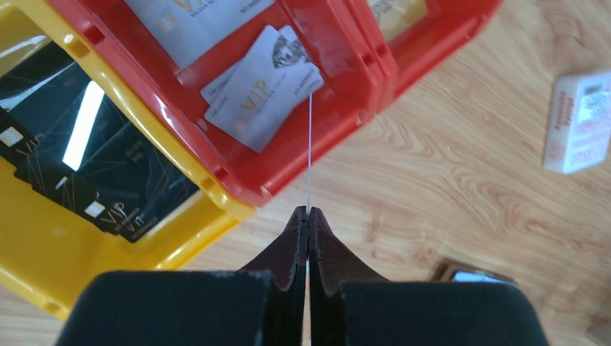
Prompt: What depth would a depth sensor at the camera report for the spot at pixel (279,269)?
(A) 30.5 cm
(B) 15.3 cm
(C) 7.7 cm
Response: C

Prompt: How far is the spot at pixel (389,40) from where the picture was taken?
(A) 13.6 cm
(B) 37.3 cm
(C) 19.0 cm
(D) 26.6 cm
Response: D

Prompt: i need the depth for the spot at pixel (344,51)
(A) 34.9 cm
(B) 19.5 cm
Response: B

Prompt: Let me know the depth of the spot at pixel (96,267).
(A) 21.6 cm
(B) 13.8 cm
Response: A

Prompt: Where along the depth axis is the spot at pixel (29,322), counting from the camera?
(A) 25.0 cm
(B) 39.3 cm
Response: A

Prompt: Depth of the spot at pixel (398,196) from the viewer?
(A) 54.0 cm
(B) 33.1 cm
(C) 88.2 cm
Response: B

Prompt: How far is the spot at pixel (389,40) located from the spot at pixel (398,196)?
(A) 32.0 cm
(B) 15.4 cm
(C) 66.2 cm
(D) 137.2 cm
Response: B

